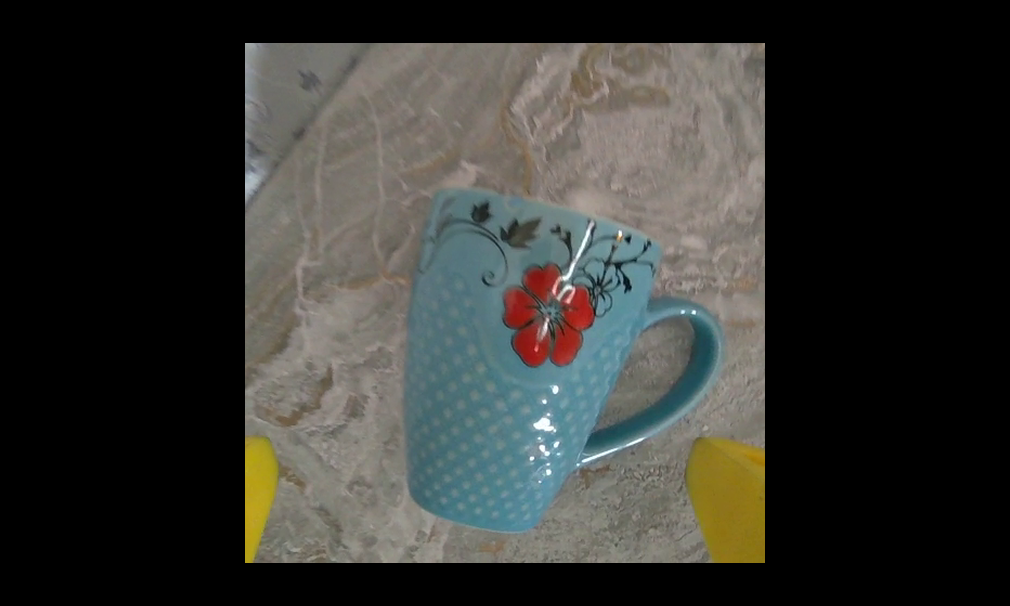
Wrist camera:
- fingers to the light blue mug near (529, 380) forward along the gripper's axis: 30 millimeters
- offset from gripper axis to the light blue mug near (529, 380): right by 14 millimeters, up by 0 millimeters
